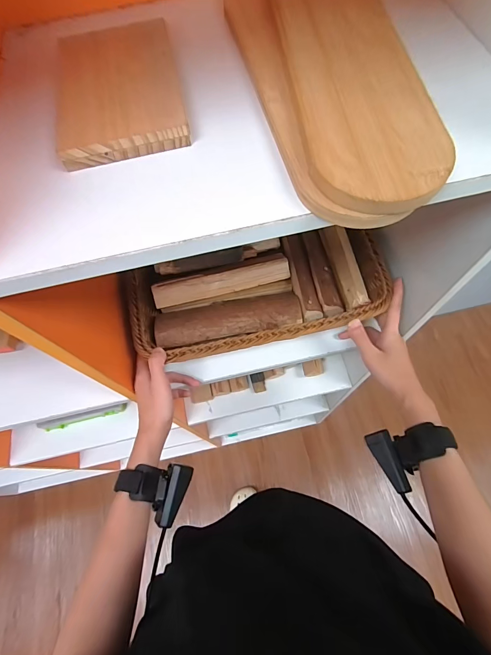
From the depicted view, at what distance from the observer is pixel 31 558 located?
1193mm

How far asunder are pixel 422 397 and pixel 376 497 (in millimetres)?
1028

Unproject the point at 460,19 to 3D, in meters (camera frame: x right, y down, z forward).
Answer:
(0.173, -0.248, 0.270)

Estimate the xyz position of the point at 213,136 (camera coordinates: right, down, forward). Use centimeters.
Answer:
(-2.3, -13.5, 23.7)

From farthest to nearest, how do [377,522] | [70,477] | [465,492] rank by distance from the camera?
1. [70,477]
2. [377,522]
3. [465,492]

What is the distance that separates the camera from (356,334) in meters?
0.415

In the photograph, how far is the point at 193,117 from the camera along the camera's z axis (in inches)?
9.62

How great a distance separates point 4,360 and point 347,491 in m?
1.175

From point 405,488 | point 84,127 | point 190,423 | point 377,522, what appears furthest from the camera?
point 377,522

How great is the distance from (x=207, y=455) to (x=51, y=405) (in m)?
0.792

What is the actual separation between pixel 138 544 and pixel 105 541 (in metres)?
0.036

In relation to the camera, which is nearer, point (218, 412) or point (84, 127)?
point (84, 127)

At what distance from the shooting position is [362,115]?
0.203 m

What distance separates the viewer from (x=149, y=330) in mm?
454

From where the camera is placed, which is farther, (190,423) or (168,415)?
(190,423)

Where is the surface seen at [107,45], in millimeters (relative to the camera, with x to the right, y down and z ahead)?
(-111, -226, 269)

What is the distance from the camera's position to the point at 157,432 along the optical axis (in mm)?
397

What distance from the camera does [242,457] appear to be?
129.4 cm

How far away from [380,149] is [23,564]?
162.2 cm

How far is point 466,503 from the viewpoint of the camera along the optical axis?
32.2 cm

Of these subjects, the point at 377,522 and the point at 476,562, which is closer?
the point at 476,562

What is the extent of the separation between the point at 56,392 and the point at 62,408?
3.5 centimetres

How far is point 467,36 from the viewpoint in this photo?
0.263 meters
